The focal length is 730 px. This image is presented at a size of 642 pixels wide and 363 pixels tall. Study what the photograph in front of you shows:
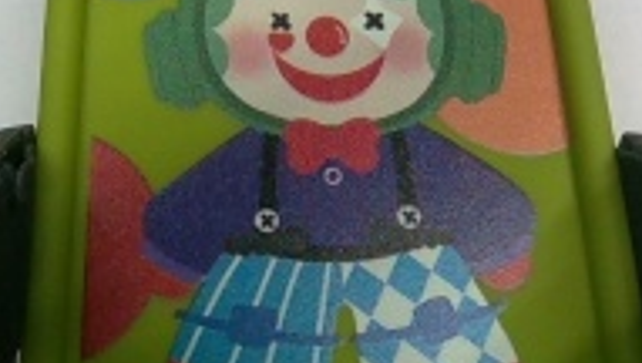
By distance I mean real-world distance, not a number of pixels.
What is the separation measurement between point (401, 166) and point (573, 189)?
0.020m

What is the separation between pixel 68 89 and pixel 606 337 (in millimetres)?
67

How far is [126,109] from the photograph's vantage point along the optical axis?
86 millimetres

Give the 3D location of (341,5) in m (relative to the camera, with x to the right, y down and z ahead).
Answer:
(0.002, -0.022, 0.092)

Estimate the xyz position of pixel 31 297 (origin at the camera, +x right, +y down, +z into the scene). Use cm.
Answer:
(-3.2, 1.3, 7.9)

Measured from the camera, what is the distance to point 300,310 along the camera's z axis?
8.2 centimetres

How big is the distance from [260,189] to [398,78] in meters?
0.022

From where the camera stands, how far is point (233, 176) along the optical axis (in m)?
0.085

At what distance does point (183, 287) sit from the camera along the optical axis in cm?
8.1

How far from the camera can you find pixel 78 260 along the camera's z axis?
80mm

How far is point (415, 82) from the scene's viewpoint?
0.090 m

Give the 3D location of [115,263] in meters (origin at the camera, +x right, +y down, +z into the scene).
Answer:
(-0.023, 0.009, 0.081)

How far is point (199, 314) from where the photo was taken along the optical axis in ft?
0.264

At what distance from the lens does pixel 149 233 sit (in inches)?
3.23

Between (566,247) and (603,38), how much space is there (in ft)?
0.270

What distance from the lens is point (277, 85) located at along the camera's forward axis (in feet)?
0.290

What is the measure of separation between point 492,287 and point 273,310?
0.081 ft
